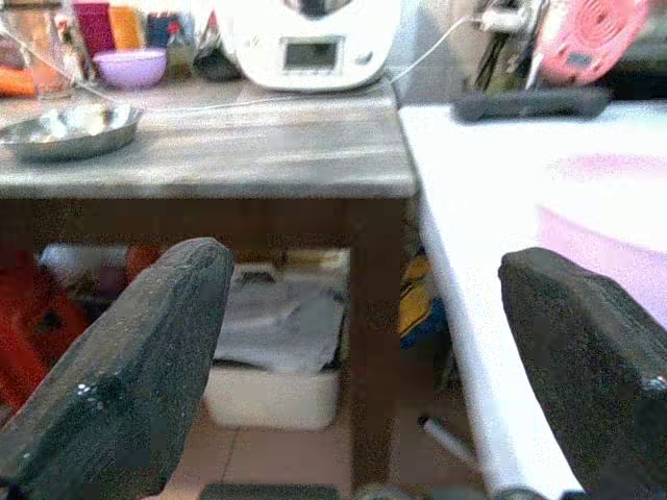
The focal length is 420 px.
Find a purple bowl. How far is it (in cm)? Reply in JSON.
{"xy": [140, 68], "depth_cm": 83.5}
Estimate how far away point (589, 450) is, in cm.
7.0
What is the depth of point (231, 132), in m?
0.542
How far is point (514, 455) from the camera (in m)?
0.150
